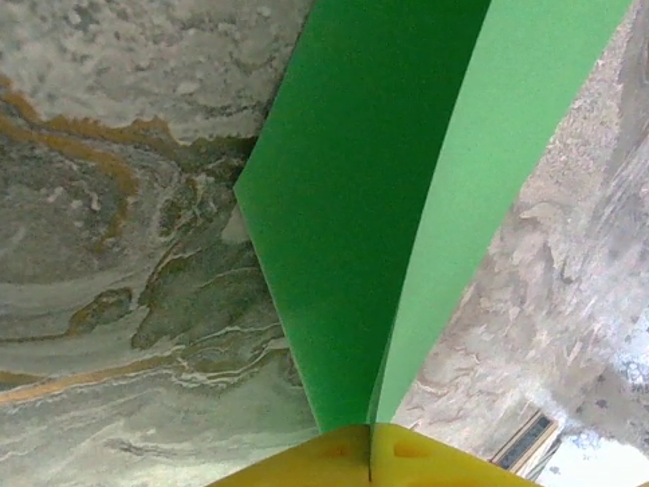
1. Is the spot at (141, 370) nearer to the point the photo was taken from than the spot at (543, 403)?
Yes.
2. What's the depth to the spot at (188, 125)?
Measured from the camera, the spot at (188, 125) is 0.077 m away.
3. How far into the scene is the spot at (330, 82), counting from the camera?
The spot at (330, 82) appears at a camera distance of 0.080 m.
4. How far into the scene is the spot at (10, 427), counting from the camera?
The distance between the lens and the spot at (10, 427) is 0.083 m.
5. Is the spot at (55, 368) farther from the camera than the spot at (279, 388)?
No.
6. what's the real distance the spot at (10, 427) to the spot at (188, 125)
A straight line from the spot at (10, 427) to the spot at (188, 125) would be 0.054 m long.
7. How far is it from the spot at (330, 82) over to the spot at (279, 388)?
The straight-line distance between the spot at (330, 82) and the spot at (279, 388) is 0.079 m.
